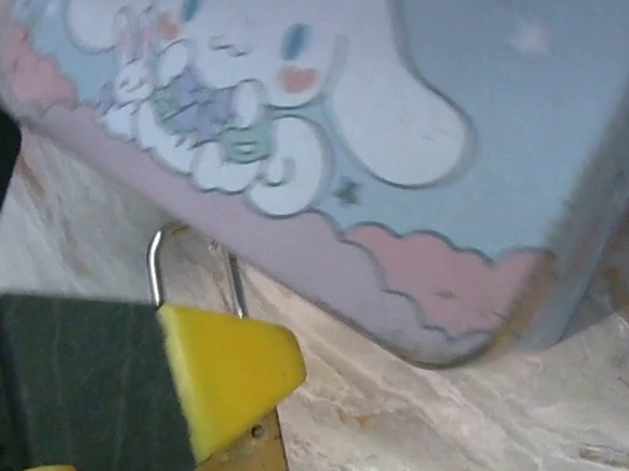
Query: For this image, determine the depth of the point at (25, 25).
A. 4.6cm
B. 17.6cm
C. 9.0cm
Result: B
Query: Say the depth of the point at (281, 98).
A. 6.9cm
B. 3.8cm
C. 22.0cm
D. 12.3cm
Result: D
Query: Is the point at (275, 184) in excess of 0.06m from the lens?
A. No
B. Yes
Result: B
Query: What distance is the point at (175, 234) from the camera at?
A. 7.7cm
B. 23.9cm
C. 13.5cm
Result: B
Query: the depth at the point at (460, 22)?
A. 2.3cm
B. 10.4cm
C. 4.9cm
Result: B
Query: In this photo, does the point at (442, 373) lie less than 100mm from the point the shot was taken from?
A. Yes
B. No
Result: B
